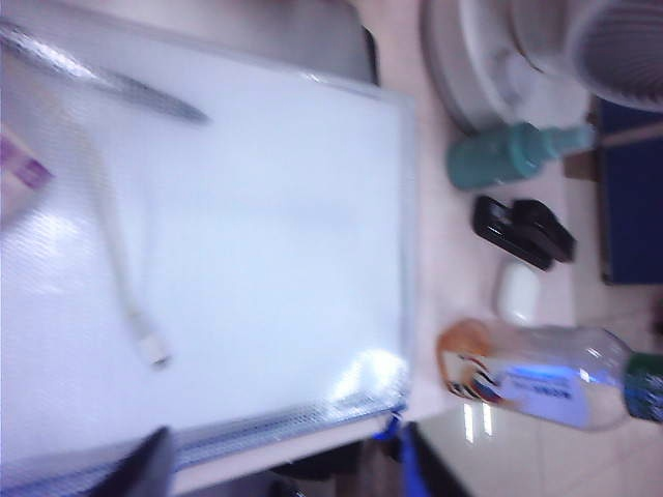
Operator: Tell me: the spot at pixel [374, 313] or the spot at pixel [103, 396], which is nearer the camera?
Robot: spot at pixel [103, 396]
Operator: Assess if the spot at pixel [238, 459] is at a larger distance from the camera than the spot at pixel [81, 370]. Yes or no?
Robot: yes
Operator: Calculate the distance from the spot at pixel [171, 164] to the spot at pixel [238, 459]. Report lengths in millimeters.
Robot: 187
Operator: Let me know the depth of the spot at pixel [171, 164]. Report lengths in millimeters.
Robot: 265
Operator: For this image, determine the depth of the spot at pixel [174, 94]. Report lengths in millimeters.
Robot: 266
